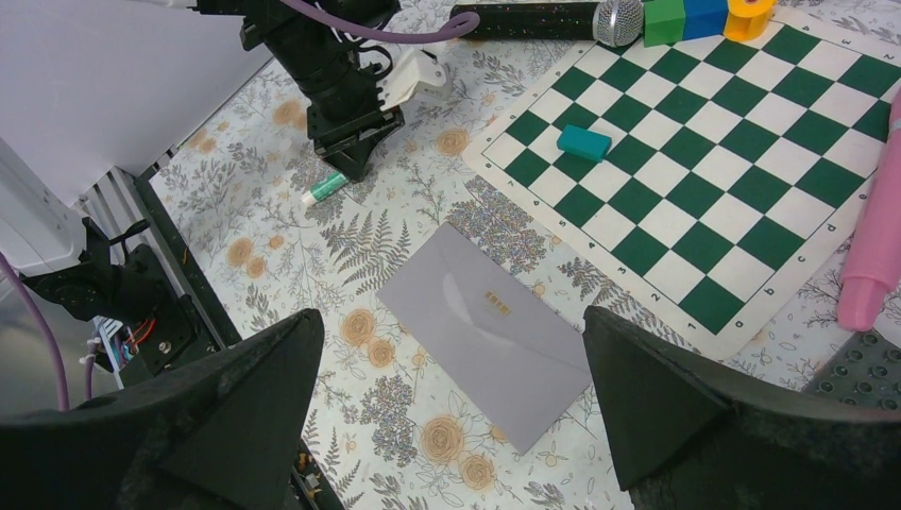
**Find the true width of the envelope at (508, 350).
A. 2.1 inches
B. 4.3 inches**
B. 4.3 inches

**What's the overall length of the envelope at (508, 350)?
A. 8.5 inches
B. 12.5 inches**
A. 8.5 inches

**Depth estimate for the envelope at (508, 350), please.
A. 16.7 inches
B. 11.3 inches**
A. 16.7 inches

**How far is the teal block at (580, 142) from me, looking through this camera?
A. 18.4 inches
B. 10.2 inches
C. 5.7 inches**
A. 18.4 inches

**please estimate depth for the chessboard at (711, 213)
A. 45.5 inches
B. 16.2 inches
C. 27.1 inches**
B. 16.2 inches

